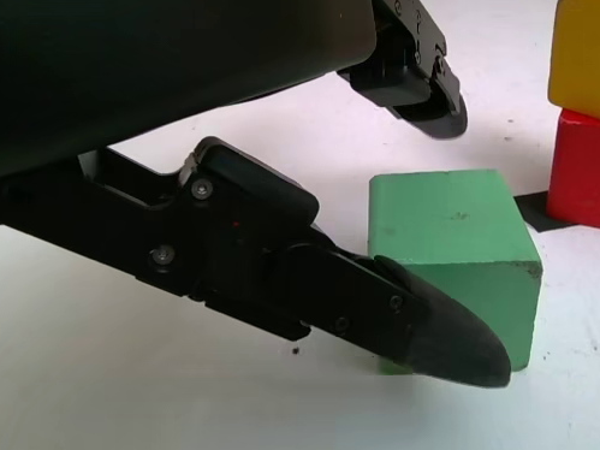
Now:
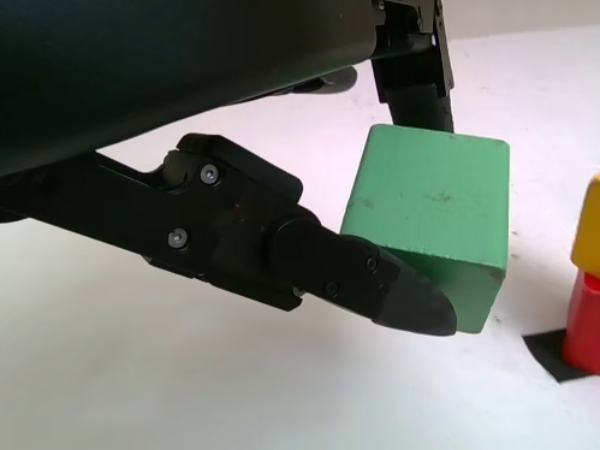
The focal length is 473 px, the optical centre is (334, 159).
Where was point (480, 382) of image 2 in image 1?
hidden
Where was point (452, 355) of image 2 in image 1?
hidden
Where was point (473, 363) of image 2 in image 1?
hidden
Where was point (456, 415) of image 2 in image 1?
hidden
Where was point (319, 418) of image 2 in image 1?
hidden
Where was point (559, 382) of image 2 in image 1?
[540, 231]
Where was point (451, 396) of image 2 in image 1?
hidden
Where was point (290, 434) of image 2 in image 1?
hidden
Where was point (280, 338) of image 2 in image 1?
hidden
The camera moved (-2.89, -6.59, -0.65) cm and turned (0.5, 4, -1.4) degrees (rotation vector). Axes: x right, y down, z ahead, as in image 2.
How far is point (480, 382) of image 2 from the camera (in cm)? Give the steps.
Match in image 1: hidden, so can't triangulate
Depth ≈ 20.7 cm
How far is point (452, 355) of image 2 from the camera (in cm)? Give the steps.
Match in image 1: hidden, so can't triangulate
Depth ≈ 21.7 cm
